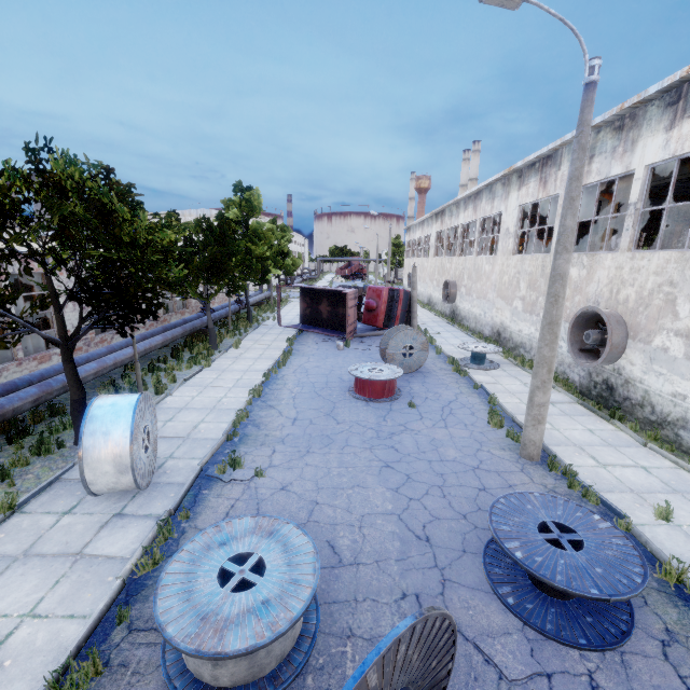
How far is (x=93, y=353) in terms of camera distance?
13375mm

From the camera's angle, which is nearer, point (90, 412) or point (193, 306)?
point (90, 412)

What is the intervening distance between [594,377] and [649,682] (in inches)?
419

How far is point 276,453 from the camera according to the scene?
9.05 metres

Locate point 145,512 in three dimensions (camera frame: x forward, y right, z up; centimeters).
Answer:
(686, -398, -334)

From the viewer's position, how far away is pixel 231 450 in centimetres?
905

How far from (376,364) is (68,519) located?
1012 cm

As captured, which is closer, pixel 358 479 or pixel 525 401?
pixel 358 479

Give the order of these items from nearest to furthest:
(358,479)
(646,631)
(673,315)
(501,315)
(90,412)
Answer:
1. (646,631)
2. (90,412)
3. (358,479)
4. (673,315)
5. (501,315)

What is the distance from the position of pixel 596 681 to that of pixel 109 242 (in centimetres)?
1120

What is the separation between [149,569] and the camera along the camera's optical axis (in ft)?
18.1

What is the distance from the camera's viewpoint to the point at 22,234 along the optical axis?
611 cm

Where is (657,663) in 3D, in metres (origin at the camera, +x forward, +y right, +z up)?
(4.44, 4.01, -4.10)

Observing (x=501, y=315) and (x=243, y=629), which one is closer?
(x=243, y=629)

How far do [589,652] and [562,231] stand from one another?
7.49 metres

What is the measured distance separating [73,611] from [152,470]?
3.26 metres

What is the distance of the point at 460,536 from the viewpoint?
643cm

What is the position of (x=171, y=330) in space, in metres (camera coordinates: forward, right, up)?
(17.59, -8.82, 0.74)

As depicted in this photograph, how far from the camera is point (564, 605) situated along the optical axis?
16.8 ft

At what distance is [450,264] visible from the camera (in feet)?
102

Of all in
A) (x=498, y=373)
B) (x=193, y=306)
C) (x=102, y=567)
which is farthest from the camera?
(x=193, y=306)

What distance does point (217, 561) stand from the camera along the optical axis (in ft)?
15.7

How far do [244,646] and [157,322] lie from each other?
71.2ft
